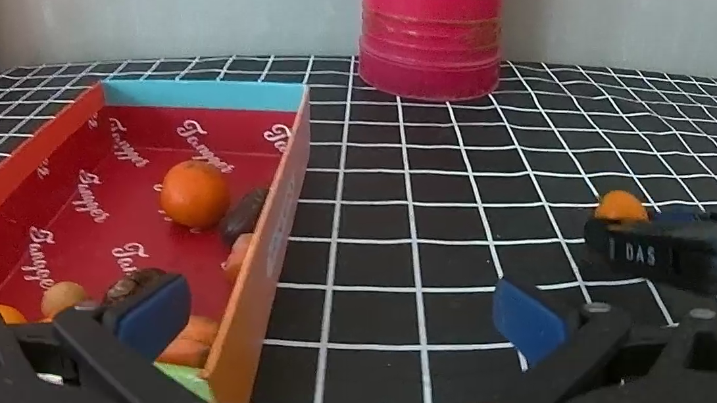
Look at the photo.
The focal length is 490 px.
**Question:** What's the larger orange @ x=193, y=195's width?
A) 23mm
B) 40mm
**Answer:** B) 40mm

